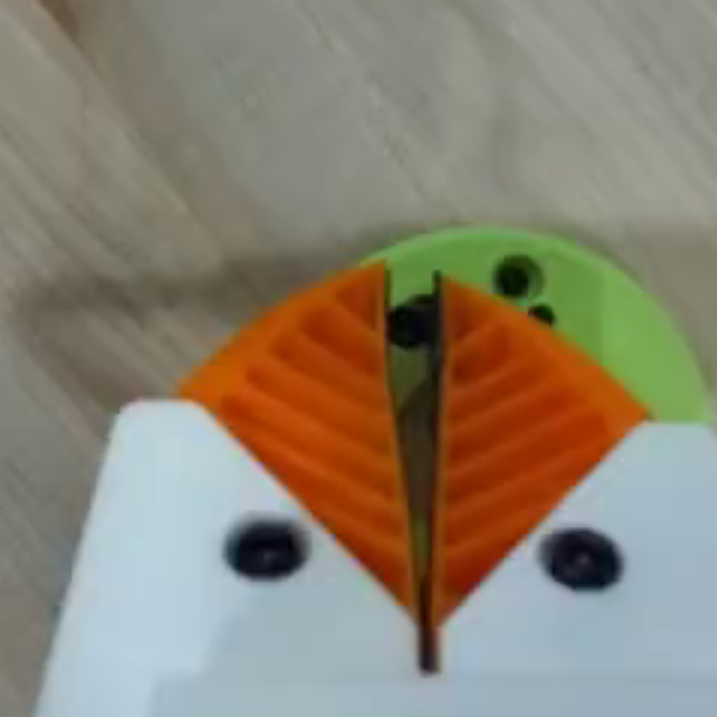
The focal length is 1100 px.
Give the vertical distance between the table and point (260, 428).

9.8 centimeters

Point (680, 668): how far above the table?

13.5 centimeters

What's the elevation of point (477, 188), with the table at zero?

0.0 centimeters

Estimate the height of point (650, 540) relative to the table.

11.7 centimeters

